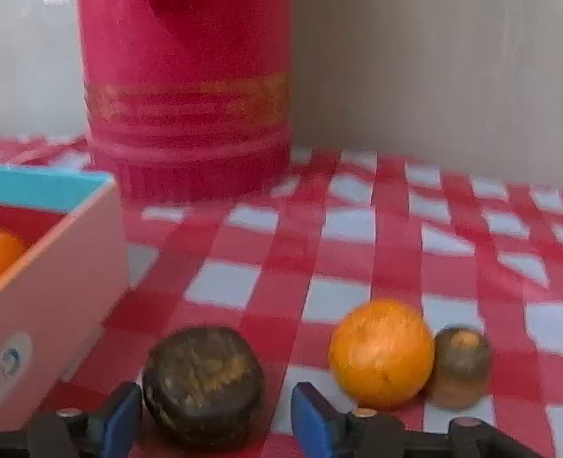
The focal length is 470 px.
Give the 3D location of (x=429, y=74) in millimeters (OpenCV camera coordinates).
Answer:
(124, -128, 367)

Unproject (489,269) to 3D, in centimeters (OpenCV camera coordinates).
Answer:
(11.0, 1.9, 23.4)

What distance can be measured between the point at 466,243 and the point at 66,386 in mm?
210

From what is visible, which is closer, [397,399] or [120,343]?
[397,399]

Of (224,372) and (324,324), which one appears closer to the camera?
(224,372)

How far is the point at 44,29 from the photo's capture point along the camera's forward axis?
1.320ft

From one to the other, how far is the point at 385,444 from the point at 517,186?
339 millimetres

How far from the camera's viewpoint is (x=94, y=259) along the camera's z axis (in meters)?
0.177

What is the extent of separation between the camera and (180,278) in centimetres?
22.6

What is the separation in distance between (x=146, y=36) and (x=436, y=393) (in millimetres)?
227

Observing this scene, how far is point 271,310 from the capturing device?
0.687ft

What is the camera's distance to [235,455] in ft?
0.467

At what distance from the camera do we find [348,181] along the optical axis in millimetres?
325

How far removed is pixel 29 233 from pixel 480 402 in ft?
0.725

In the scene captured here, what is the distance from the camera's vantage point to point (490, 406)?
0.537ft

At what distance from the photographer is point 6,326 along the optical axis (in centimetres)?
12.5

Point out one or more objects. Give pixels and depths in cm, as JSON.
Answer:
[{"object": "glossy red-and-white checked tablecloth", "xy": [518, 308], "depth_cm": 21.3}, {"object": "shallow cardboard box", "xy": [52, 295], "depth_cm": 15.1}, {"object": "small brownish stubby fruit", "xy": [461, 366], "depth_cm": 15.6}, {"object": "smooth orange", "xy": [382, 352], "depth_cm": 14.8}, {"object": "tall shiny crimson plastic flask", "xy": [186, 39], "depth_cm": 24.6}, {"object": "squat rounded fruit", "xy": [203, 388], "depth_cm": 14.0}]

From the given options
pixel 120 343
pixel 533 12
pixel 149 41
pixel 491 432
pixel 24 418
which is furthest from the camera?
pixel 533 12
